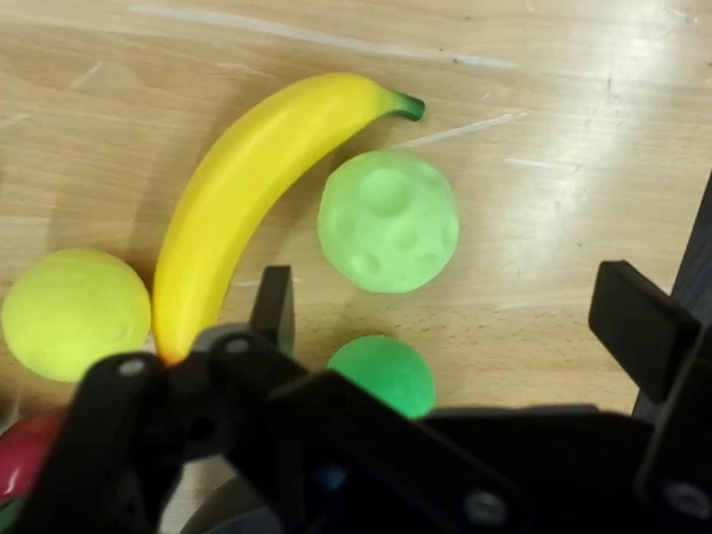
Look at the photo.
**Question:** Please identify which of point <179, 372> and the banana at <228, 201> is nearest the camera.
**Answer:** point <179, 372>

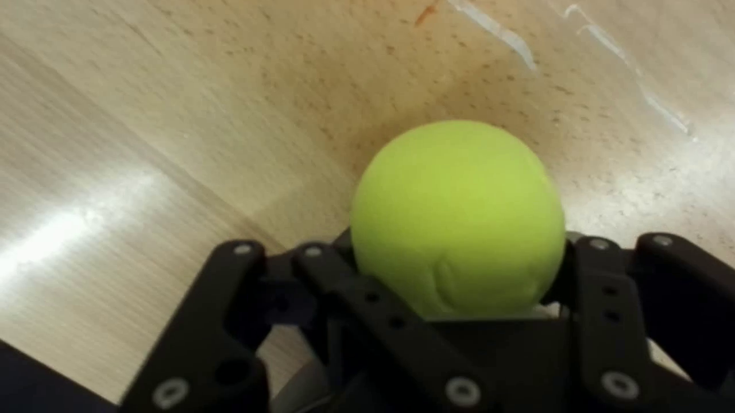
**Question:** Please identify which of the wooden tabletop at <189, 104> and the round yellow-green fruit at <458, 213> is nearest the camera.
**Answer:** the round yellow-green fruit

